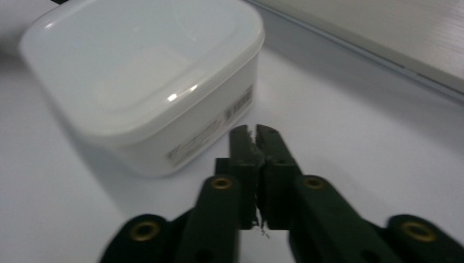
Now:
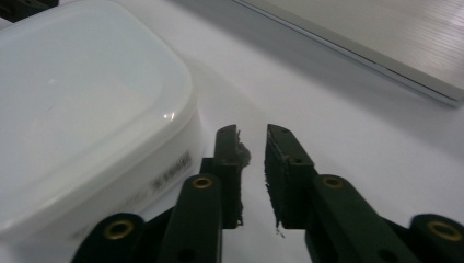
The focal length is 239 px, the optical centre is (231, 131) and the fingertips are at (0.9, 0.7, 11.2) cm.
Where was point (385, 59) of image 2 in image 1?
[416, 63]
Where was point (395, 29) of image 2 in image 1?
[425, 29]
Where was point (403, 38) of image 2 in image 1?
[435, 40]
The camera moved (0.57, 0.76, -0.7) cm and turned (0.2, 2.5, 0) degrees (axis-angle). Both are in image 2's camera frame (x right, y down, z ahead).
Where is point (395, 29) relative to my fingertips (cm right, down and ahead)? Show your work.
Match in image 1: (425, 29)
Lens distortion: small
Corrected for the turn = (425, 29) rotated by (-0.2, -2.5, 0) degrees = (408, 33)
Parallax in x = 408 - 395 = 13 px
Pixels from centre = 408 - 231 = 177 px
Depth = (focal length * move right - pixels from centre * move ahead) / parallax = (239 * 0.57 - 177 * (-0.7)) / 13 = (136.23 - (-123.9)) / 13 = 260.13 / 13 = 20.0 cm
Right of the camera ~ 13.9 cm
Down from the camera ~ -8.7 cm
From the fingertips = (right, down, depth) - fingertips = (13.9, -8.7, 20.0) - (0.9, 0.7, 11.2) = (13.0, -9.4, 8.8) cm
Between the fingers? no
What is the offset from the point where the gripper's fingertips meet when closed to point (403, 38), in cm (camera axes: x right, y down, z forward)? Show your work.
Match in image 1: (435, 40)
Lens distortion: small
Corrected for the turn = (435, 40) rotated by (-0.2, -2.5, 0) degrees = (417, 44)
Parallax in x = 417 - 403 = 14 px
Pixels from centre = 417 - 231 = 186 px
Depth = (focal length * move right - pixels from centre * move ahead) / parallax = (239 * 0.57 - 186 * (-0.7)) / 14 = (136.23 - (-130.2)) / 14 = 266.43 / 14 = 19.0 cm
Right of the camera = (x - centre x) * depth / focal length = (403 - 231) * 19.0 / 239 = 13.7 cm
Down from the camera = (y - centre y) * depth / focal length = (38 - 131) * 19.0 / 239 = -7.4 cm
From the fingertips = (right, down, depth) - fingertips = (13.7, -7.4, 19.0) - (0.9, 0.7, 11.2) = (12.8, -8.1, 7.8) cm
Between the fingers? no
